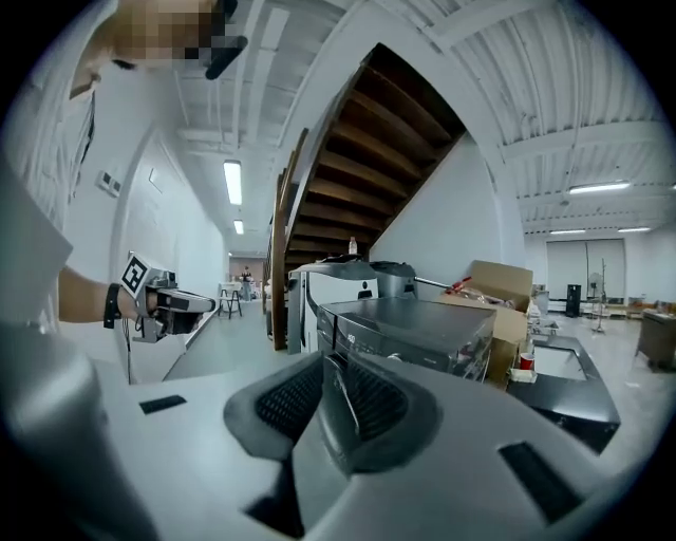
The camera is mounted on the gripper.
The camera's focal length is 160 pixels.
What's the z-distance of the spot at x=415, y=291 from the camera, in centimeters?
154.4 centimeters
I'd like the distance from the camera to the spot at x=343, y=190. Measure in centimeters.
149.4 centimeters
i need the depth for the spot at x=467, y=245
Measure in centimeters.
129.1 centimeters
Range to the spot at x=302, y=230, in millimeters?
1725 millimeters
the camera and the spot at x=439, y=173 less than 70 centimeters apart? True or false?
false
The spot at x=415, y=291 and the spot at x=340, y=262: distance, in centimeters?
91.8 centimeters
